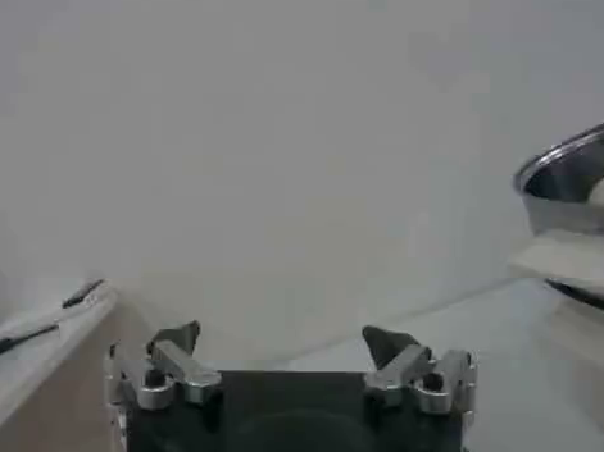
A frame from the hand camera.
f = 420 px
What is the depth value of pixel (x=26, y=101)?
58.3 cm
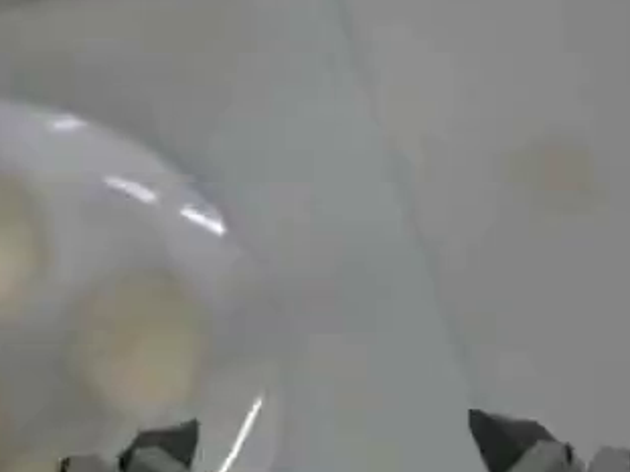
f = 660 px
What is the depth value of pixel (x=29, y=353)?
37.6 cm
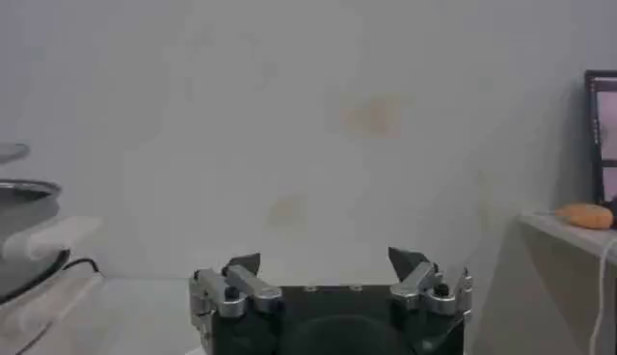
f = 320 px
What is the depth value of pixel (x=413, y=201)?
59.7 cm
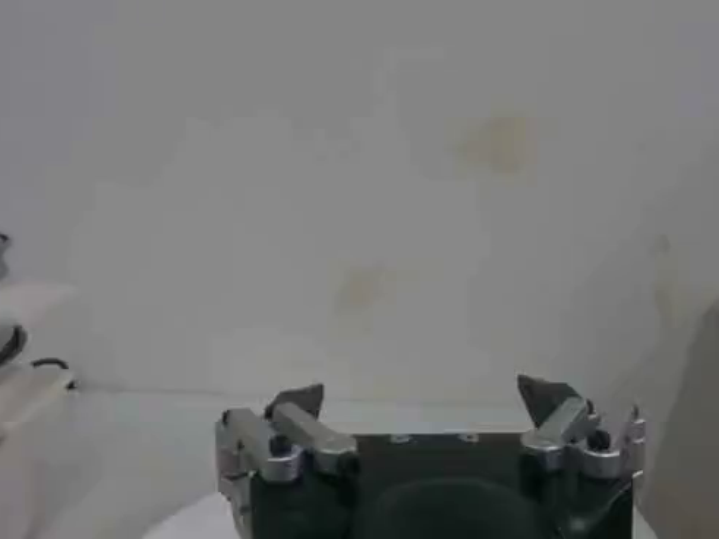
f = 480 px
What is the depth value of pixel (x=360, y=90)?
54.9 cm
